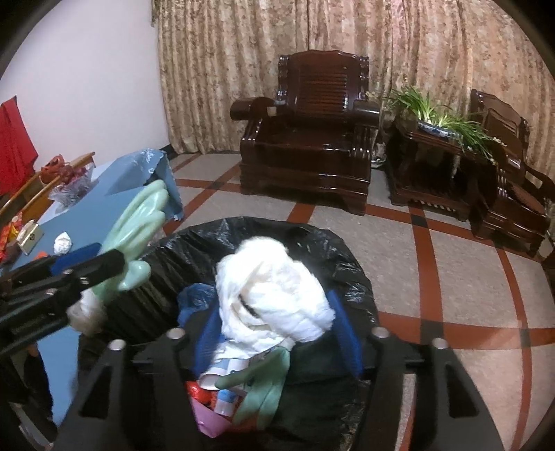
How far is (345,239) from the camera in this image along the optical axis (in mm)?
1035

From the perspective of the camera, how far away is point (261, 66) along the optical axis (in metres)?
1.50

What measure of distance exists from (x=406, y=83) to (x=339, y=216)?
1221mm

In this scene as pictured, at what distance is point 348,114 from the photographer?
4.335ft

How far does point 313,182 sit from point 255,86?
51.30 inches

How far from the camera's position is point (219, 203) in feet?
4.51

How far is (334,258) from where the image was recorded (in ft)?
0.71

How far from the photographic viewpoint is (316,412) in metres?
0.14

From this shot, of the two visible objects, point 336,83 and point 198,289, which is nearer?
point 198,289

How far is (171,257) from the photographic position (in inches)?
11.33

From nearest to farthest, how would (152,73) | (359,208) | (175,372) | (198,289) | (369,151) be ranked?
(175,372)
(198,289)
(369,151)
(359,208)
(152,73)

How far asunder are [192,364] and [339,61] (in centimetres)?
183.3

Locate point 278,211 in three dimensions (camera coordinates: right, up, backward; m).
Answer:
(0.006, 0.145, -1.247)

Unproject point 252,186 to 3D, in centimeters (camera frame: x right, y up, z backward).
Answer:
(-16.6, 32.7, -136.9)

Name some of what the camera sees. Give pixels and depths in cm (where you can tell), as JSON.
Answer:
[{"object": "plain pale wall", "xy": [87, 87]}, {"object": "floor", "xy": [451, 250], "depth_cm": 90.8}, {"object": "green potted plant", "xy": [441, 118], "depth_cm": 87.7}, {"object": "dark carved wooden armchair", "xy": [312, 132], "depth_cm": 136.6}]

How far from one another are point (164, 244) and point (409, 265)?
1000mm

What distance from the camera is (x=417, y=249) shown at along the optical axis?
943 mm

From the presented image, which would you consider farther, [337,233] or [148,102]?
[148,102]
